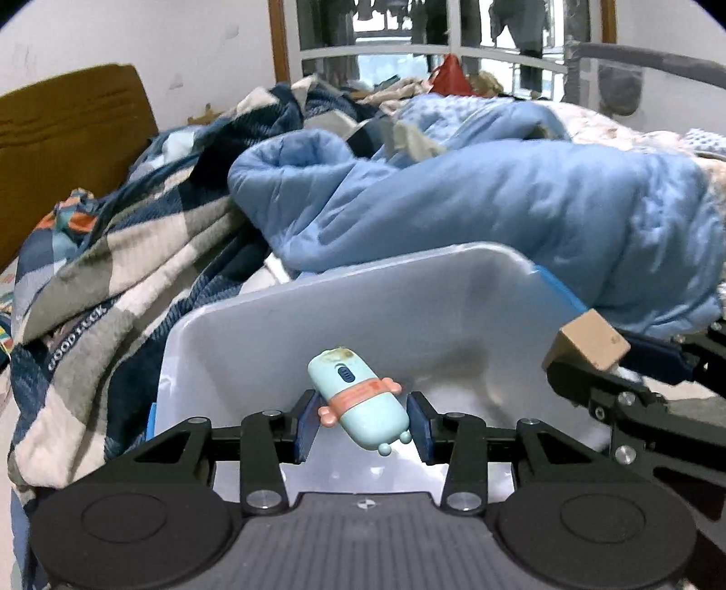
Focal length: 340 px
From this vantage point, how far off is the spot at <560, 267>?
I'd say 261mm.
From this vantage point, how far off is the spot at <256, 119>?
I'd say 445mm.
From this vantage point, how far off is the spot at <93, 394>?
I'd say 273mm.
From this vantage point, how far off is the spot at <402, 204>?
I'd say 284mm.
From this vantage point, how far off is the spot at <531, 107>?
I'd say 338mm.
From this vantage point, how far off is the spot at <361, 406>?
I'd say 143mm.
